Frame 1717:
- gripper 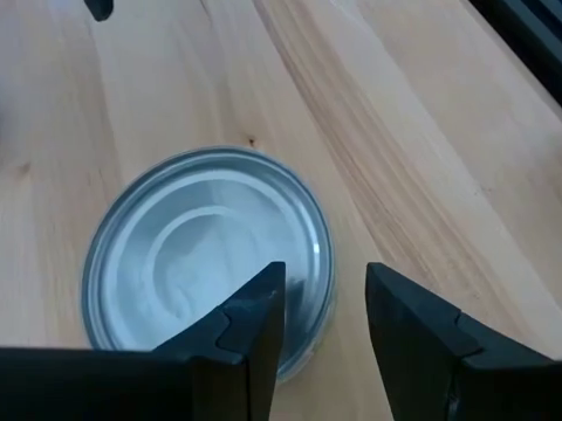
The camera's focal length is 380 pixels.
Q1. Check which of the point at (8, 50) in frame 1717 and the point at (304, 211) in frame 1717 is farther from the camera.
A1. The point at (8, 50) in frame 1717 is further.

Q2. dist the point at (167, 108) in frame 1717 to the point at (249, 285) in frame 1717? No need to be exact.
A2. It's about 13cm.

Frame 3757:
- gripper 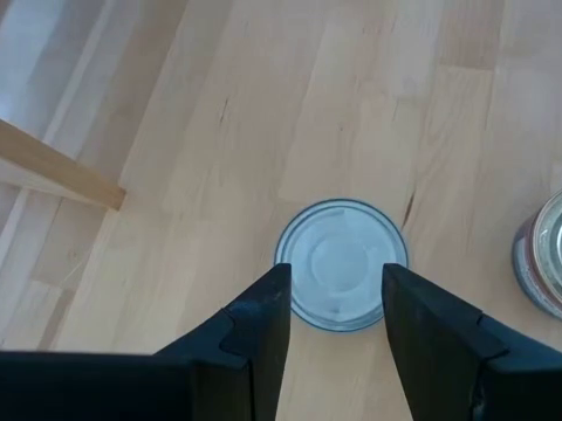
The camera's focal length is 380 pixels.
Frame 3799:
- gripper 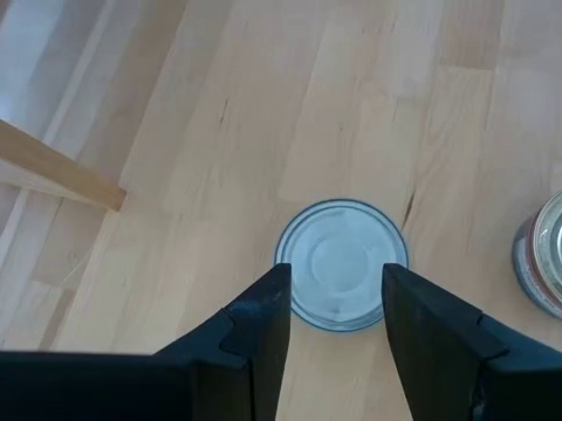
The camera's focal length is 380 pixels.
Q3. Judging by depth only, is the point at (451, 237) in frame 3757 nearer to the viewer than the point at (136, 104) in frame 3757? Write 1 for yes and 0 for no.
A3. 1

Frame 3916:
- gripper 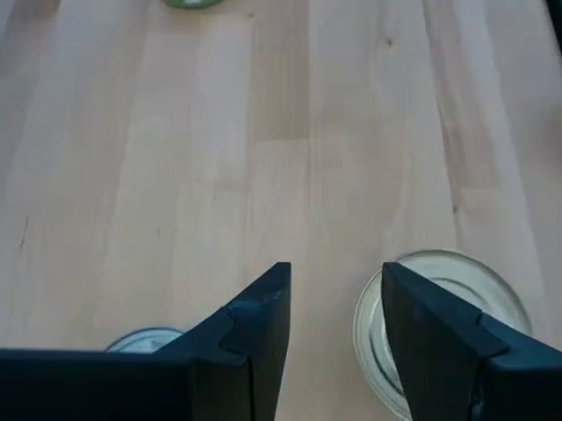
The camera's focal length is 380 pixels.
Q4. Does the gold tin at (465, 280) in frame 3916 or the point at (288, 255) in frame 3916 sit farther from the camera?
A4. Looks like the point at (288, 255) in frame 3916.

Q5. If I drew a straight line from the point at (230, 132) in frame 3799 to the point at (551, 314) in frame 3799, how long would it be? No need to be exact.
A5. Approximately 26cm.

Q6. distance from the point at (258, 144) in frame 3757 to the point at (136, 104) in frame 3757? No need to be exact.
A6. Roughly 12cm.

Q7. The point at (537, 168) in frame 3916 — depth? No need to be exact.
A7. I'd estimate 25cm.

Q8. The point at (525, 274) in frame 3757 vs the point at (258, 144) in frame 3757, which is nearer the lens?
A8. The point at (525, 274) in frame 3757 sits closer.

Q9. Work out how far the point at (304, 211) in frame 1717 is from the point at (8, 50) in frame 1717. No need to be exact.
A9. That's roughly 23cm.

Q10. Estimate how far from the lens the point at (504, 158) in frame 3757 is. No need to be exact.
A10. Somewhere near 27cm.

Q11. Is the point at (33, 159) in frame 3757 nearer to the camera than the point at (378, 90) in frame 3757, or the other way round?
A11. It looks like the point at (33, 159) in frame 3757 is nearer.

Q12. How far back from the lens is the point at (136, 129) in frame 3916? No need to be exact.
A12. I'd estimate 29cm.

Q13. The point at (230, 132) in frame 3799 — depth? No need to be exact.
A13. 32cm, roughly.

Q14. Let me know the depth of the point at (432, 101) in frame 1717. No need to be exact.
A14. Estimated at 16cm.

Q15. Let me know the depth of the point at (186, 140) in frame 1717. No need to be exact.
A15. 18cm, roughly.

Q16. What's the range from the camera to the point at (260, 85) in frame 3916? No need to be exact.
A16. Roughly 29cm from the viewpoint.

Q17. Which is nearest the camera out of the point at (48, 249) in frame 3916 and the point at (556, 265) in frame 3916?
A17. Should be the point at (556, 265) in frame 3916.

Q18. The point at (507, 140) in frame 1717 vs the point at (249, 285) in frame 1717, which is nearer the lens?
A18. The point at (249, 285) in frame 1717, it seems.

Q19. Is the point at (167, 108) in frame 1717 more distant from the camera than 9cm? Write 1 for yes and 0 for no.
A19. 1

